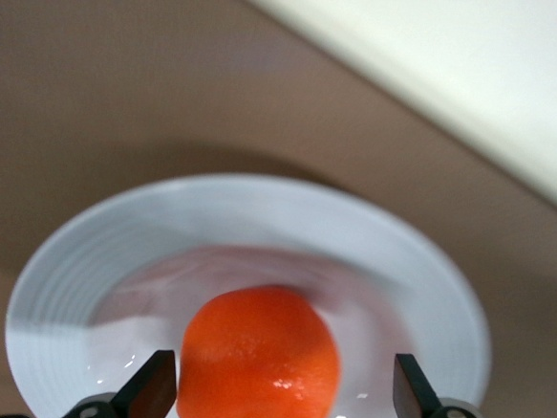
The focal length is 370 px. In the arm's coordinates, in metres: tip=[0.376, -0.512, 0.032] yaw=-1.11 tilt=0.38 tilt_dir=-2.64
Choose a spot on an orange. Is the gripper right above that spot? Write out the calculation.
Orange: at (259, 368)
Spot straight below the gripper: (285, 373)
Error right in the picture ≈ -0.008 m
Error up in the picture ≈ 0.022 m
Picture right, in the arm's axes = (cos(yaw), sin(yaw)) = (cos(-1.11), sin(-1.11)) = (0.445, -0.896)
Picture up, in the arm's axes = (-sin(yaw), cos(yaw)) = (0.896, 0.445)
Move = error right × picture right + error up × picture up = -0.008 × (0.445, -0.896) + 0.022 × (0.896, 0.445) = (0.016, 0.017) m
Target = tip + move = (0.376, -0.512) + (0.016, 0.017) = (0.392, -0.495) m
Length of the move = √(0.016² + 0.017²) = 0.023 m
Lined up (within 0.02 m)? 0.023 ≥ 0.02, so no
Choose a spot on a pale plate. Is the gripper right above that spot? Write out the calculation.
Pale plate: at (287, 206)
Spot straight below the gripper: (285, 373)
Error right in the picture ≈ 0.003 m
Error up in the picture ≈ 0.074 m
Picture right, in the arm's axes = (cos(yaw), sin(yaw)) = (cos(-1.11), sin(-1.11)) = (0.445, -0.896)
Picture up, in the arm's axes = (-sin(yaw), cos(yaw)) = (0.896, 0.445)
Move = error right × picture right + error up × picture up = 0.003 × (0.445, -0.896) + 0.074 × (0.896, 0.445) = (0.068, 0.030) m
Target = tip + move = (0.376, -0.512) + (0.068, 0.030) = (0.444, -0.482) m
Length of the move = √(0.068² + 0.030²) = 0.074 m
Lined up (within 0.02 m)? 0.074 ≥ 0.02, so no
